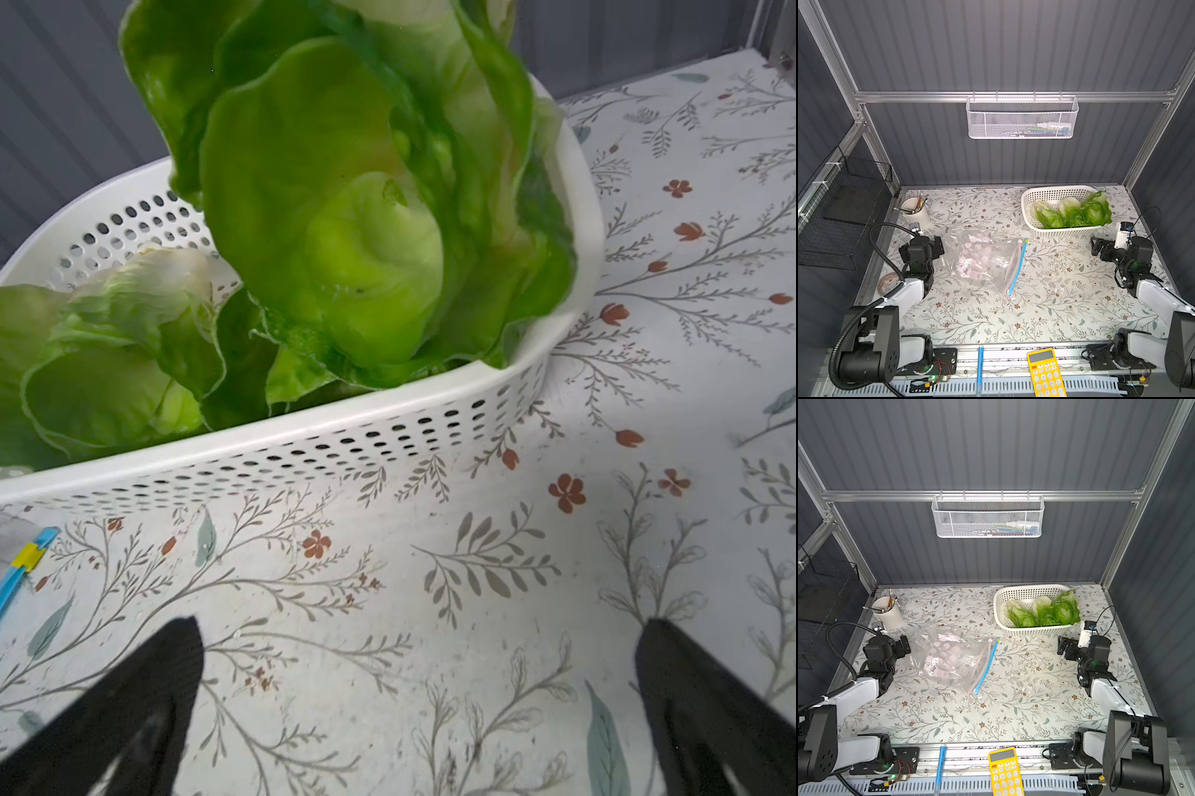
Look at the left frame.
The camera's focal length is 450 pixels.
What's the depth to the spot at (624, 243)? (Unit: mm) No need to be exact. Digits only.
271

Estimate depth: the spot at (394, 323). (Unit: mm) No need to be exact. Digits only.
152

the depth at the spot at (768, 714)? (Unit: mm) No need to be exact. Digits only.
66

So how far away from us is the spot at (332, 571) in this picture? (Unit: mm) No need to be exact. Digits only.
225

